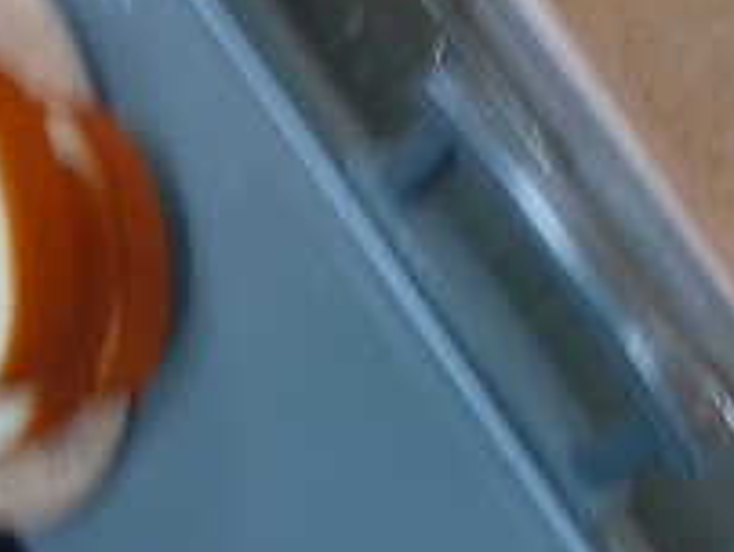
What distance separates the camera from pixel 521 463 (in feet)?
1.006

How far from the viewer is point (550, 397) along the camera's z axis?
32.0 cm

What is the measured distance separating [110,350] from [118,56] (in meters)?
0.095

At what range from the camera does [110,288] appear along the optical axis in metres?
0.315

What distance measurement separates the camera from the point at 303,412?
33.7 centimetres

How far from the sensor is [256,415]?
34.6 centimetres

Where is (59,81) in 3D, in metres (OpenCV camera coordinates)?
(-0.095, -0.060, 0.364)

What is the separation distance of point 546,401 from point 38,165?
15.1 centimetres

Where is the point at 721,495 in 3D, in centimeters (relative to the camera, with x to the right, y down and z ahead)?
(12.9, 8.0, 39.4)

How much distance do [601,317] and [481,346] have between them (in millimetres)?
49

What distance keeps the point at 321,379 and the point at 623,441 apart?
9.3cm

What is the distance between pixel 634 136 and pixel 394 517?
22.2cm

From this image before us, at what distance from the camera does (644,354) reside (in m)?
0.277

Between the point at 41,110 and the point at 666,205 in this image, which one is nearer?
the point at 41,110

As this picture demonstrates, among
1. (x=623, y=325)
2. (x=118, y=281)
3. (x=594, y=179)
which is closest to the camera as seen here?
(x=623, y=325)

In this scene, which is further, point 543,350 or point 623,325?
point 543,350

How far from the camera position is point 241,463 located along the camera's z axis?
350mm

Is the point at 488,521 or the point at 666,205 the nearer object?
the point at 488,521

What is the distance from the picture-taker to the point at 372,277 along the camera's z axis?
12.70 inches

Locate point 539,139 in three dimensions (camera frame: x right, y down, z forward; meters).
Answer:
(0.069, -0.054, 0.441)

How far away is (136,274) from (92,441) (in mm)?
68

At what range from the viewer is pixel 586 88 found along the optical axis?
0.472 meters

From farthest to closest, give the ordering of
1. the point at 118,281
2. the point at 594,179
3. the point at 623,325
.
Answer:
the point at 594,179 > the point at 118,281 > the point at 623,325
